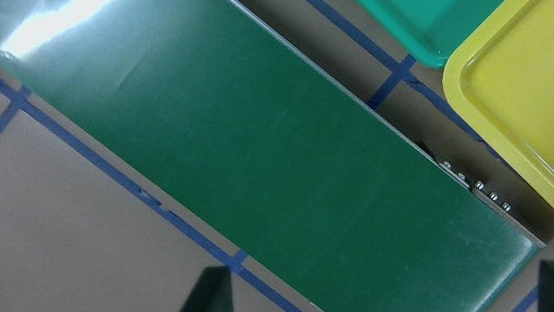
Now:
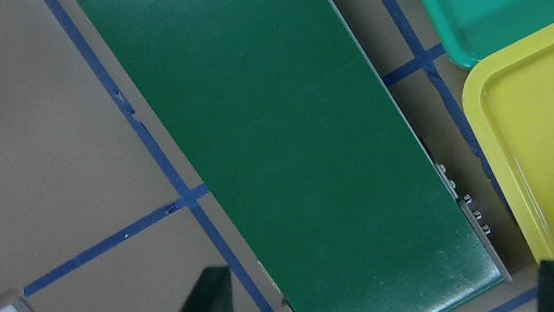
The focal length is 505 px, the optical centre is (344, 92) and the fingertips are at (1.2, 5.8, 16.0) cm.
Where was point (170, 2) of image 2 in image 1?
[134, 81]
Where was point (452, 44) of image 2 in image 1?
[418, 49]
